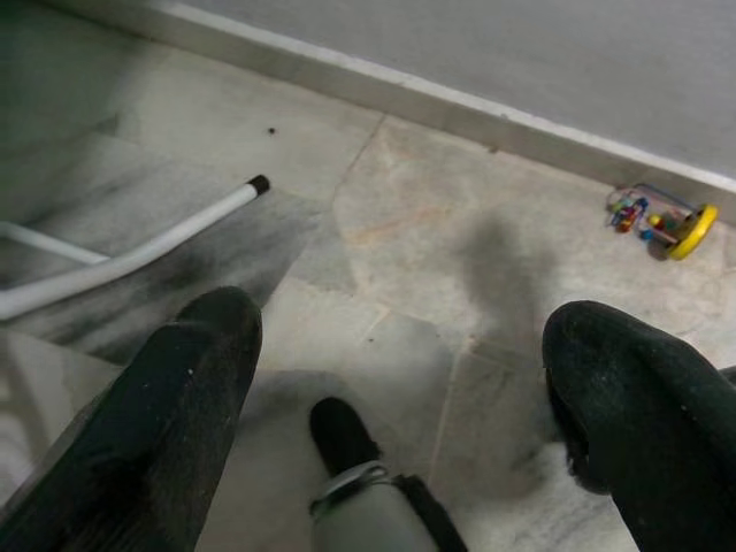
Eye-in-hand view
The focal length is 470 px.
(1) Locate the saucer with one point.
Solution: I don't see a saucer.
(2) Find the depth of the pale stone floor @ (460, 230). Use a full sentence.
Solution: In camera coordinates, the pale stone floor @ (460, 230) has a depth of 70.0 cm.
